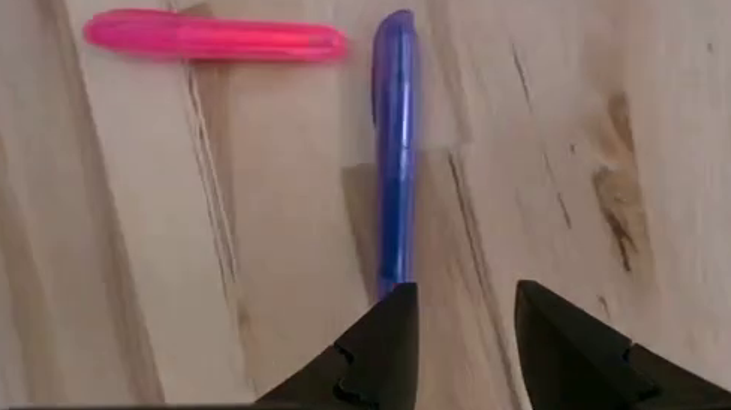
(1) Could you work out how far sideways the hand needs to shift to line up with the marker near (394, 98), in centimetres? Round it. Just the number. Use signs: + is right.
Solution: -2
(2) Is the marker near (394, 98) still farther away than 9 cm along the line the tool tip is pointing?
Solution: No.
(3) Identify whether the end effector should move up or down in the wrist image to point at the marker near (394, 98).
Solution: up
